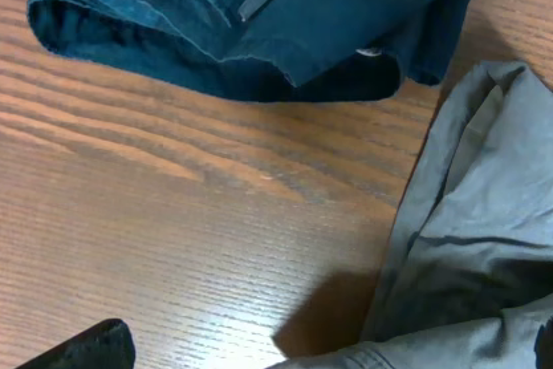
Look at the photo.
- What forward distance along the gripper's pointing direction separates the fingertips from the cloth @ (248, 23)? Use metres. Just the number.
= 0.129
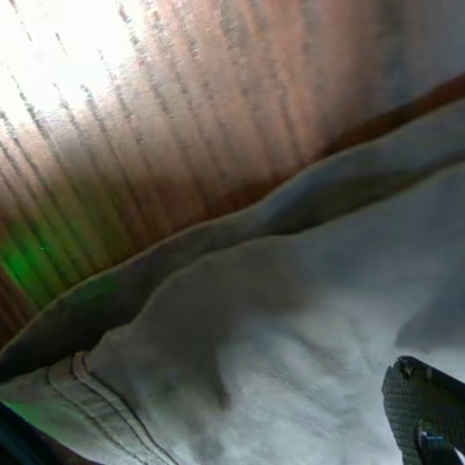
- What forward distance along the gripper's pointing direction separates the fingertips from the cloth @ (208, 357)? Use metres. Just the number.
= 0.012
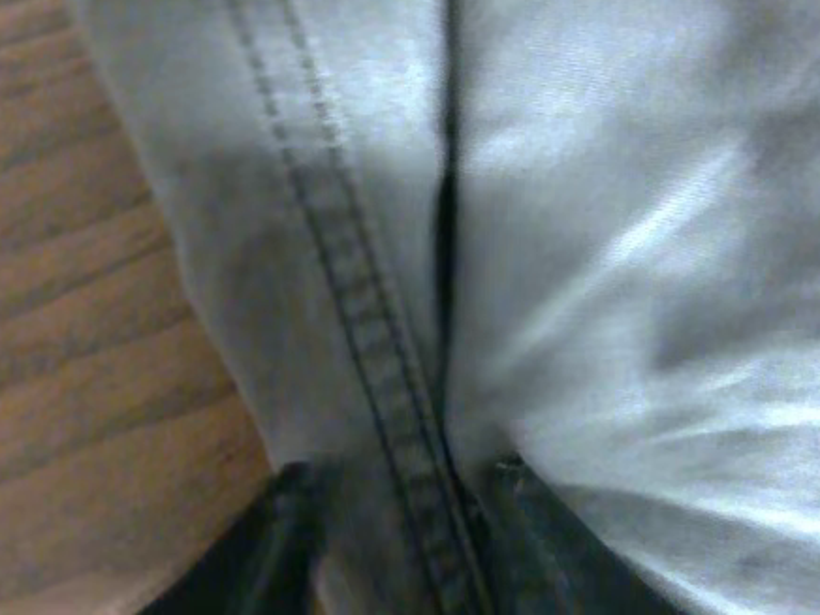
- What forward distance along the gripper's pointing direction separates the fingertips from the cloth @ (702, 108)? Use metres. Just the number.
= 0.053
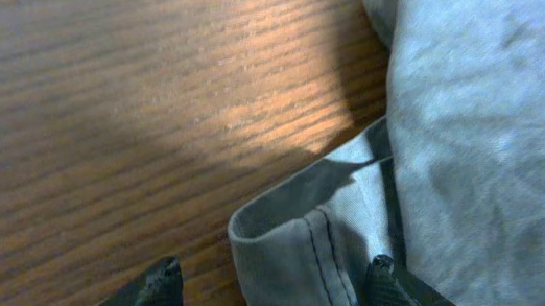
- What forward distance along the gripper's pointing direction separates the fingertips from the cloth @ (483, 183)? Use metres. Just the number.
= 0.007
